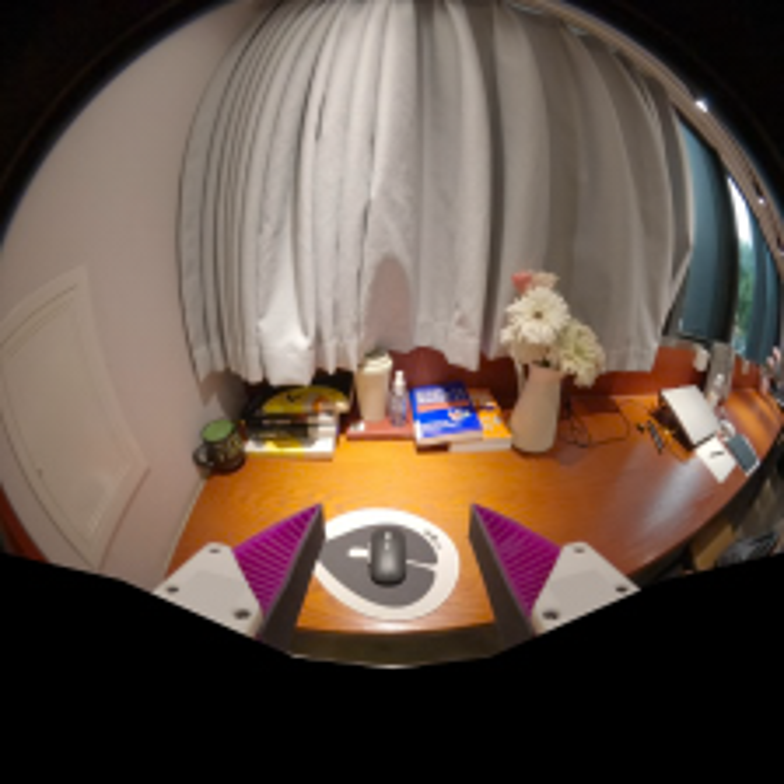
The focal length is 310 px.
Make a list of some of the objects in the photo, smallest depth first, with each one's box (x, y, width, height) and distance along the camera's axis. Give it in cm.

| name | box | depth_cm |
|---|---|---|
| round mouse pad | [315, 508, 143, 112] | 43.8 |
| black computer mouse | [371, 528, 35, 56] | 44.5 |
| white flower | [504, 287, 66, 59] | 50.0 |
| white flower | [553, 318, 53, 70] | 50.2 |
| white flower | [532, 273, 28, 17] | 50.9 |
| white flower | [500, 326, 46, 38] | 54.9 |
| green mug | [192, 420, 53, 52] | 57.1 |
| white flower vase | [511, 364, 53, 88] | 63.4 |
| beige cup | [357, 350, 35, 70] | 66.4 |
| yellow book | [448, 388, 63, 64] | 68.2 |
| clear spray bottle | [388, 371, 22, 56] | 68.9 |
| black cable | [560, 396, 70, 52] | 70.8 |
| yellow book | [262, 385, 88, 31] | 71.5 |
| blue book | [410, 382, 73, 62] | 71.6 |

